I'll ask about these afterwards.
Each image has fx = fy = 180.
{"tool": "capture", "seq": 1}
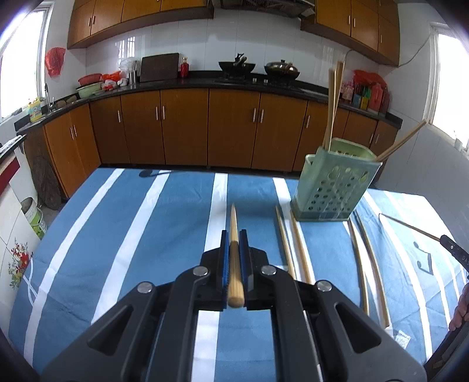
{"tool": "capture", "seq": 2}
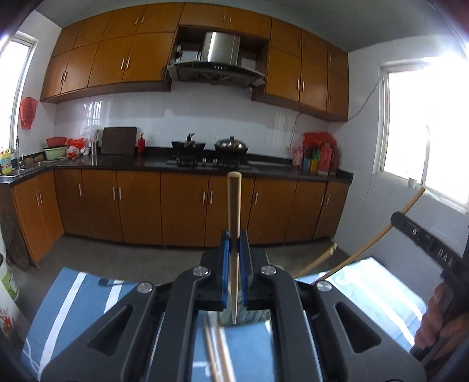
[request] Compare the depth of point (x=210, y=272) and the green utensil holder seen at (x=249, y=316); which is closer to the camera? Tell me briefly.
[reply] Point (x=210, y=272), I think.
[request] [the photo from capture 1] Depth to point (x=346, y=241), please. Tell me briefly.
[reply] Roughly 27.7 cm.
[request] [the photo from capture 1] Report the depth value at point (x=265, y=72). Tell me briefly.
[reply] Approximately 152.8 cm.
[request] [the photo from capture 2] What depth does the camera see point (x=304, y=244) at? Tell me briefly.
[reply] About 188.6 cm.
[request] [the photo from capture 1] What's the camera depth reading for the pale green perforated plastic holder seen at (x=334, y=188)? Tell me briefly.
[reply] 26.5 cm.
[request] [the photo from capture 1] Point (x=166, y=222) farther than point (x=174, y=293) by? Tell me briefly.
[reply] About 22.3 cm.
